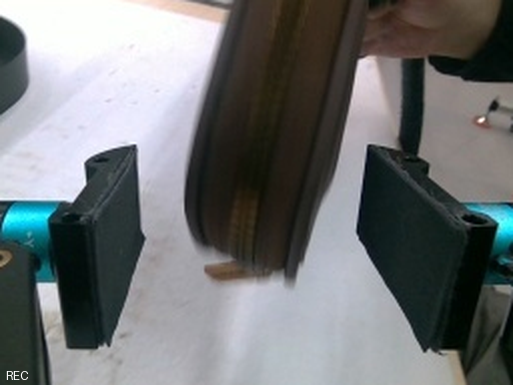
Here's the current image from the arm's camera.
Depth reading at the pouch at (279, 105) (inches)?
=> The camera is 4.1 inches from the pouch at (279, 105).
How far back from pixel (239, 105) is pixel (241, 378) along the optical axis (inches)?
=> Something like 2.9 inches.
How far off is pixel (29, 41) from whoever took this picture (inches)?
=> 14.2 inches, roughly.
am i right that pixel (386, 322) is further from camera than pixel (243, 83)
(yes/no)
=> Yes.
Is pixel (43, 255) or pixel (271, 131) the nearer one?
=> Pixel (43, 255), I think.
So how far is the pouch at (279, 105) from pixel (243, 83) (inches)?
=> Looks like 0.4 inches.
